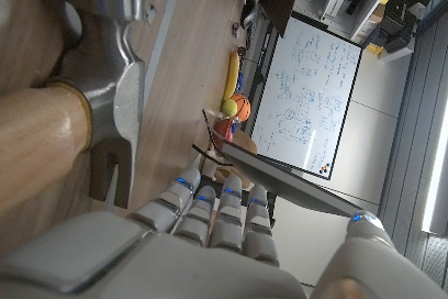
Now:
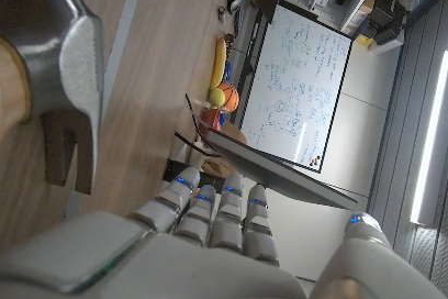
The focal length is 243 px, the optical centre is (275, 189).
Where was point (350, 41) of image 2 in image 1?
[360, 49]
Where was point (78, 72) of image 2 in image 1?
[125, 107]
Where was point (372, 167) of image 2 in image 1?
[383, 174]
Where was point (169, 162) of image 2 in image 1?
hidden
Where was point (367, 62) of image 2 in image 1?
[377, 69]
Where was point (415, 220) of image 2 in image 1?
[427, 229]
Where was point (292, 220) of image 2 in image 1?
[302, 227]
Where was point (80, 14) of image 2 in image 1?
[130, 62]
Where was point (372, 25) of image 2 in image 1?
[383, 34]
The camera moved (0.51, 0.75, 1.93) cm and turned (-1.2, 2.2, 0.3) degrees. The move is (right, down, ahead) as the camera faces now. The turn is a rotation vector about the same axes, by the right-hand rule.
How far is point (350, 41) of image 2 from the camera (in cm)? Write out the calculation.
Same point in image 1: (360, 49)
Lens distortion: small, but non-square pixels can throw off triangulation
Depth ≈ 225.8 cm
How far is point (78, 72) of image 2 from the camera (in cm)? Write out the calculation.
Same point in image 1: (125, 107)
Lens distortion: small, but non-square pixels can throw off triangulation
Depth ≈ 13.3 cm
